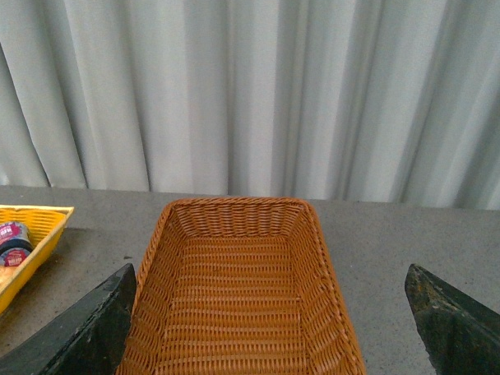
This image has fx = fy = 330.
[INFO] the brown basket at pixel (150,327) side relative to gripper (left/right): left
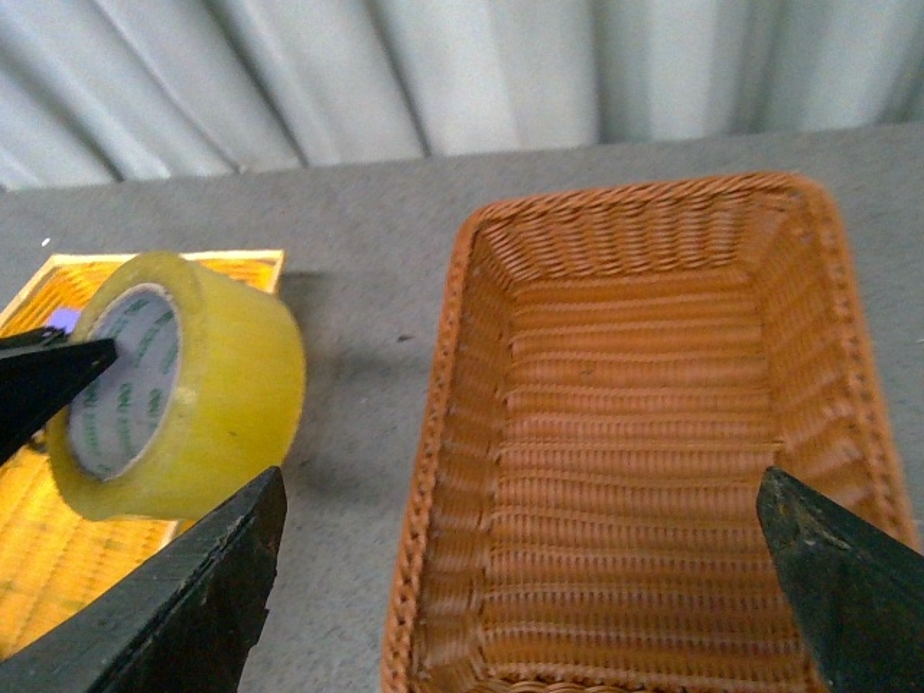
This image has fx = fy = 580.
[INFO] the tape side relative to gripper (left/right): left
